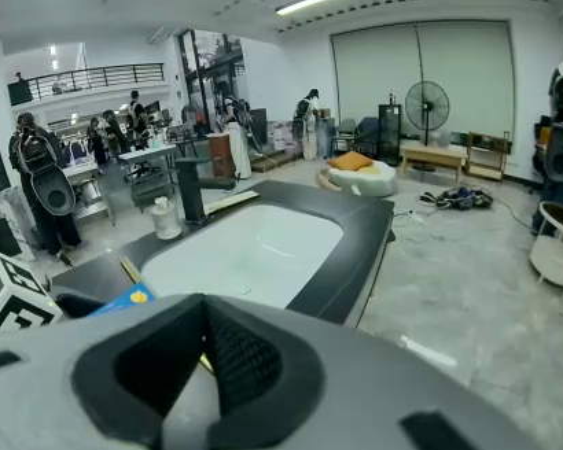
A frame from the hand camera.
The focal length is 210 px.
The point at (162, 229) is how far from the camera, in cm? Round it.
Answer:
About 45 cm.
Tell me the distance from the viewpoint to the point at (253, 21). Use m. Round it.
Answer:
About 2.94 m.
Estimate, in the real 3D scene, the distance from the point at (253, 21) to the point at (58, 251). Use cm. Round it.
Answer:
About 499 cm.
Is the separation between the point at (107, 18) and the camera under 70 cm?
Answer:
No.
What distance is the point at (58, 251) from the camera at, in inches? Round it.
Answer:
About 52 in.
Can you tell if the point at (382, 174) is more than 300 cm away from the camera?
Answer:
No.
